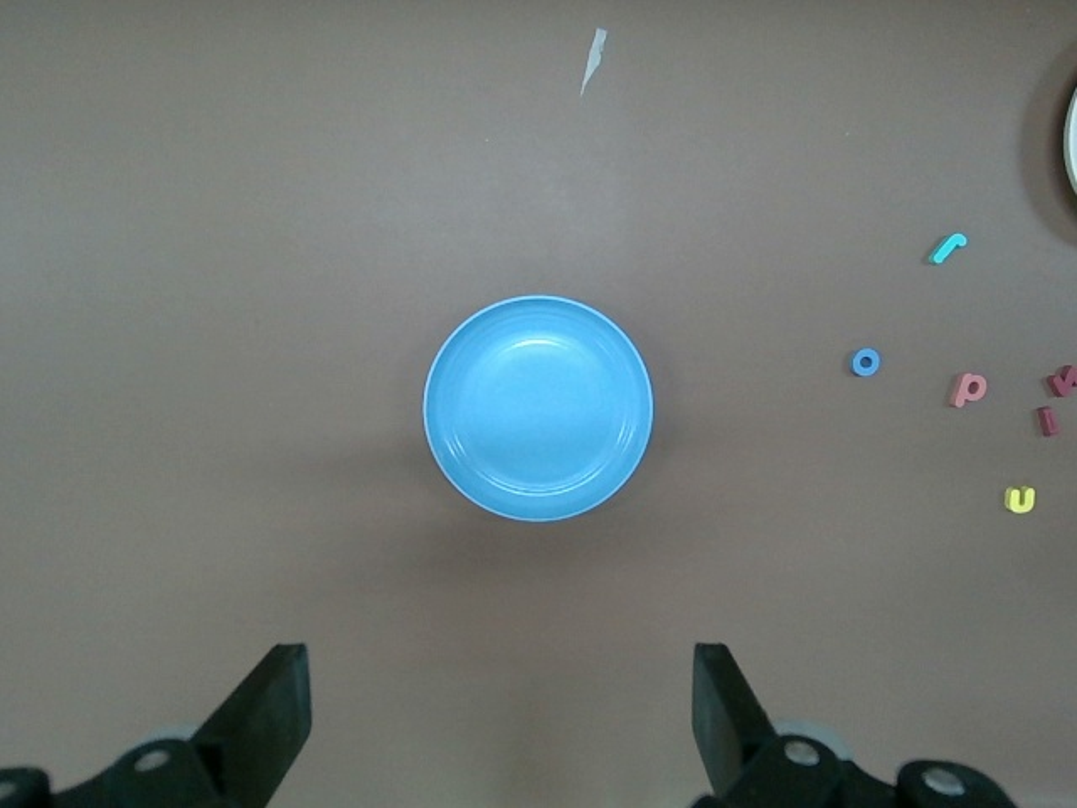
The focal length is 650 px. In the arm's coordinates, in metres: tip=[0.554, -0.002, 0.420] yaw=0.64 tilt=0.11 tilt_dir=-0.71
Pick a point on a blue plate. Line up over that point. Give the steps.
Blue plate: pixel (535, 403)
Spot straight below the gripper: (520, 390)
Error right in the picture: about 0.013 m
Error up in the picture: about -0.011 m
Picture right, in the arm's axes = (cos(yaw), sin(yaw)) = (cos(0.64), sin(0.64)) = (0.802, 0.597)
Picture up, in the arm's axes = (-sin(yaw), cos(yaw)) = (-0.597, 0.802)
Move = error right * picture right + error up * picture up = 0.013 * (0.802, 0.597) + (-0.011) * (-0.597, 0.802) = (0.017, -0.001) m
New position = tip + move = (0.554, -0.002) + (0.017, -0.001) = (0.571, -0.003) m
Length of the move = sqrt(0.017^2 + (-0.001)^2) = 0.017 m
Lined up before the move (within 0.02 m)? 0.017 < 0.02, so yes
